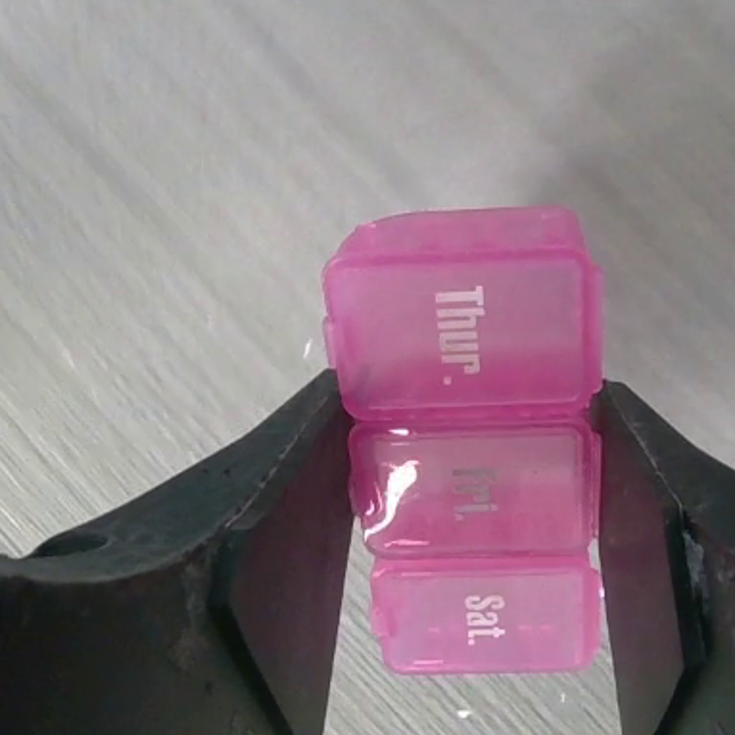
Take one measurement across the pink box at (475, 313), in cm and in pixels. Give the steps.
True span ≈ 4.1 cm
Edges: (326, 320), (598, 309)
Span in the image = sqrt((598 - 326)^2 + (320 - 309)^2) = 272 px
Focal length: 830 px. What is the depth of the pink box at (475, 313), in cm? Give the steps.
Distance = focal length * true span / span in the image = 830 * 4.1 / 272 = 12.5 cm
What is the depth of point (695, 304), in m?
0.23
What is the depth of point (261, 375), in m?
0.26
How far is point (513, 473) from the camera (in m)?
0.14
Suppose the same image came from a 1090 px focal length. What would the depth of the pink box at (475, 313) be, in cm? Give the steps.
Distance = focal length * true span / span in the image = 1090 * 4.1 / 272 = 16.4 cm
